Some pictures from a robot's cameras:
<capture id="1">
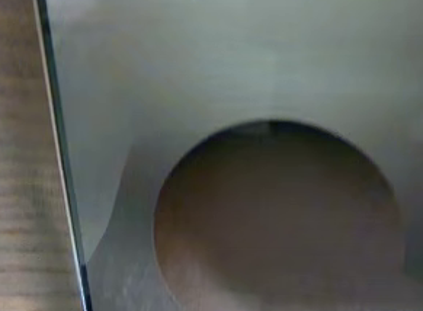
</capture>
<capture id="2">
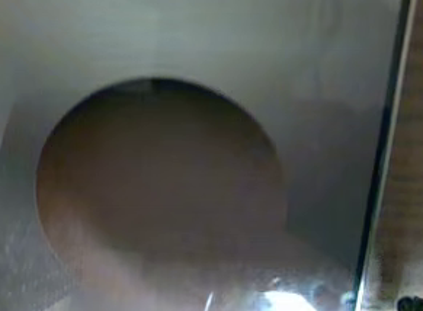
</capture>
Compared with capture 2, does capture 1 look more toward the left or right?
left
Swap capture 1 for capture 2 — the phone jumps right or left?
left
